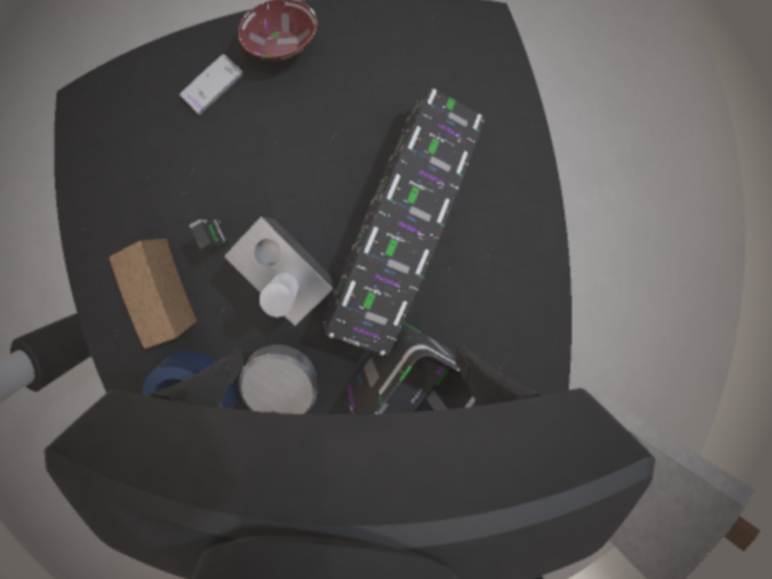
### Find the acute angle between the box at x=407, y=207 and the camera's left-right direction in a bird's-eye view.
67°

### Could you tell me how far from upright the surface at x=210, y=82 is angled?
90°

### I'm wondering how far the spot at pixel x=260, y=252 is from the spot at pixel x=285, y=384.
5.5 inches

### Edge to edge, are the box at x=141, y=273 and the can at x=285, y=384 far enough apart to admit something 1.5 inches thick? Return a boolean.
true

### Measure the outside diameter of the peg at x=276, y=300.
0.9 inches

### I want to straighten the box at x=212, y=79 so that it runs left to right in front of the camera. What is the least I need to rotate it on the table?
44°

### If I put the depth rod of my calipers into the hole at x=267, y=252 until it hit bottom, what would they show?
1.0 inches

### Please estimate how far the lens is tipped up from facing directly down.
16°

